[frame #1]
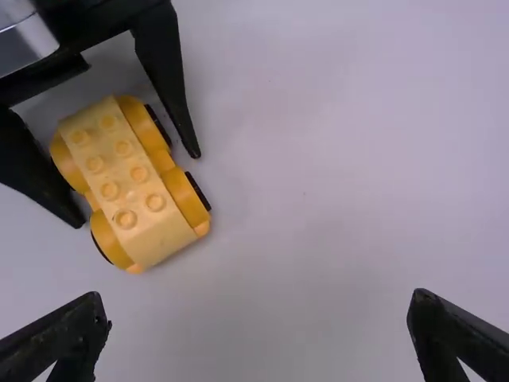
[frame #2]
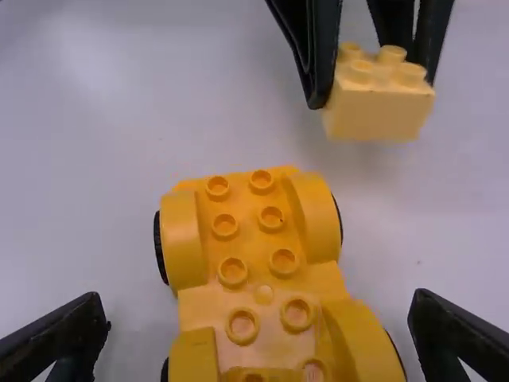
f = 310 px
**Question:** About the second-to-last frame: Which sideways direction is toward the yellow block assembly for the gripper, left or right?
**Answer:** left

